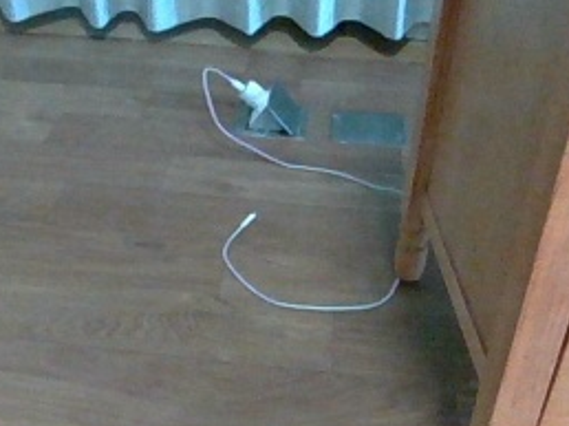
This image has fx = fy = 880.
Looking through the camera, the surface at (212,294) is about 1.01 meters away.
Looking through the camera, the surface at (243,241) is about 1.11 meters away.
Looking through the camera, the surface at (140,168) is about 1.25 meters away.
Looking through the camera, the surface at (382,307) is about 1.01 meters away.
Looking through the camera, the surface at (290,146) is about 1.33 meters away.
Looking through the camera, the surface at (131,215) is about 1.14 meters away.
